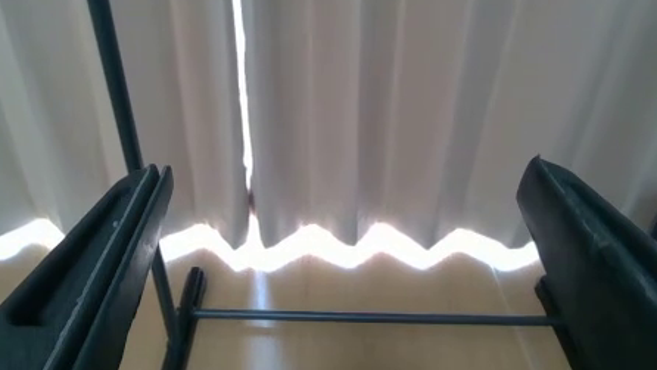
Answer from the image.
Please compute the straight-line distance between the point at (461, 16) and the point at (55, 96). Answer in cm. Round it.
75 cm

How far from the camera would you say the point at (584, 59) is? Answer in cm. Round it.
85 cm

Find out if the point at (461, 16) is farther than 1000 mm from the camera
no

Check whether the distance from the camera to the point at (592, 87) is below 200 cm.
yes

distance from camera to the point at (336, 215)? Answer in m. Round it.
1.04 m

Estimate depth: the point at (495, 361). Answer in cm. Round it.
88 cm

